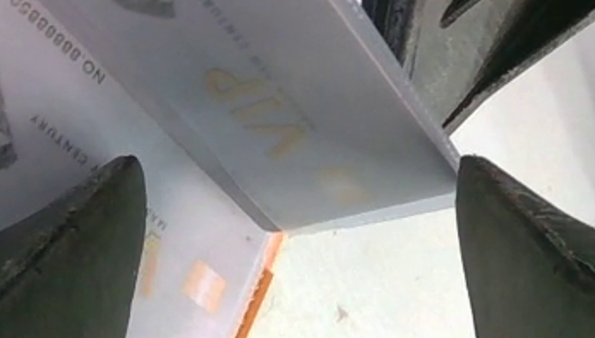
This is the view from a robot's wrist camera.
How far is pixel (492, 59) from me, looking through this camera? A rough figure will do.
The camera is 16 centimeters from pixel (492, 59).
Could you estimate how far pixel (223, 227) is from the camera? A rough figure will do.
17 centimeters, roughly.
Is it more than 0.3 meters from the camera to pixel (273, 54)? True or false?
false
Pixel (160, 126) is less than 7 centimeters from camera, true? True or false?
false
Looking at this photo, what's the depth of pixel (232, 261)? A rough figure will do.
18 centimeters from the camera.
